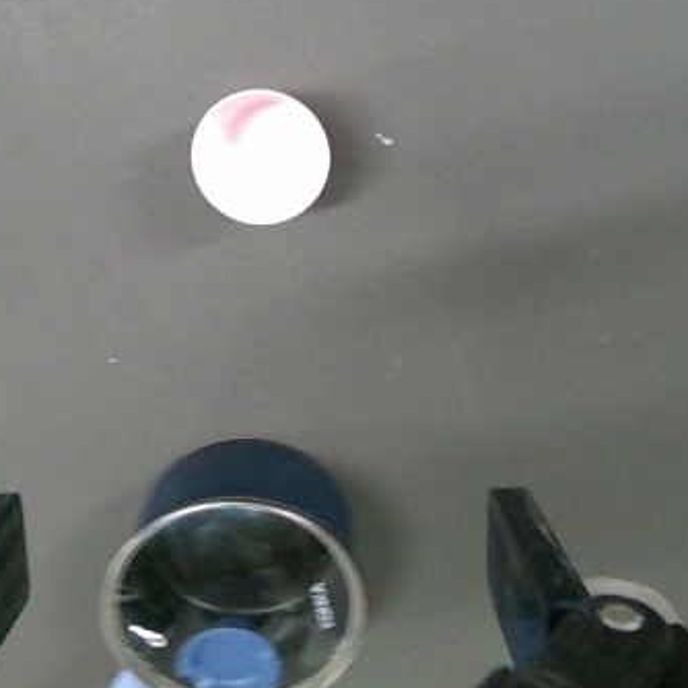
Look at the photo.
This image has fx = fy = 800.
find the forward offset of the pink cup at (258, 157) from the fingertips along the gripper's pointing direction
Counting only the direction the gripper points, the pink cup at (258, 157) is ahead of the jaw tips by 293 mm.
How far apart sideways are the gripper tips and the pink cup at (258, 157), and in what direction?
The lateral shift required before the jaws line up with the pink cup at (258, 157) is 19 mm left.
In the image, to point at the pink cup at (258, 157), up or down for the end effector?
To face the pink cup at (258, 157) head-on, the arm should shift in its camera frame up.
